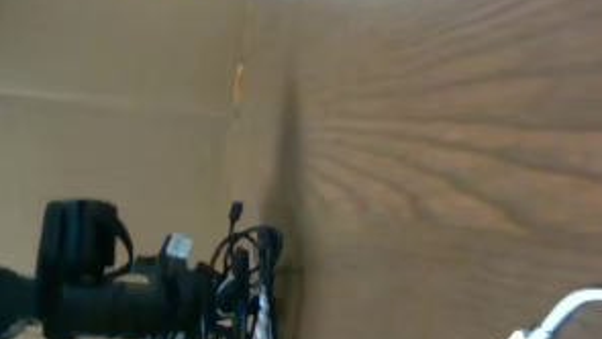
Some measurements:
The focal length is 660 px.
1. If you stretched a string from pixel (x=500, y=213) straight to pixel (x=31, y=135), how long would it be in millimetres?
902 millimeters
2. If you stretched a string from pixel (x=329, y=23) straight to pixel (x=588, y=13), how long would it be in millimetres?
345 millimeters
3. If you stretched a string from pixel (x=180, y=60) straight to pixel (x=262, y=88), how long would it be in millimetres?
266 millimeters
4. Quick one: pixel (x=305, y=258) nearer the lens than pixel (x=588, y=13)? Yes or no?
no
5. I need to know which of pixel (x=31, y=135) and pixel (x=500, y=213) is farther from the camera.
pixel (x=31, y=135)
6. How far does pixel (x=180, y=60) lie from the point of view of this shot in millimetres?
1065 millimeters
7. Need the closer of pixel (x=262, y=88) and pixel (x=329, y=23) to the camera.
pixel (x=329, y=23)
